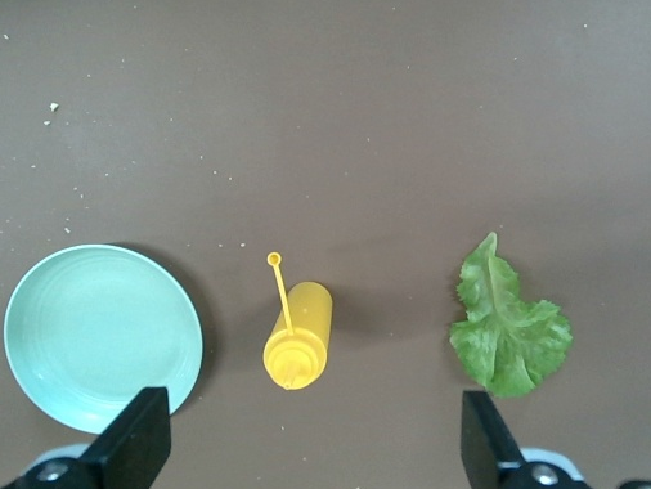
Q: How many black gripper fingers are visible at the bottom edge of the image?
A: Two fingers
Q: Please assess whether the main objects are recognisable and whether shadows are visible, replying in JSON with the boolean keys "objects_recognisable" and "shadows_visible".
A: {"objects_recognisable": true, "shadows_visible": true}
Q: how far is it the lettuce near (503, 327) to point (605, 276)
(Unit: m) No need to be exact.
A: 0.12
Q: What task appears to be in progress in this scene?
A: A gripper appears to be set up for a food preparation or serving task involving a plate, a yellow squeeze bottle and a lettuce leaf.
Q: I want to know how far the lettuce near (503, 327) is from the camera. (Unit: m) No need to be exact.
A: 0.49
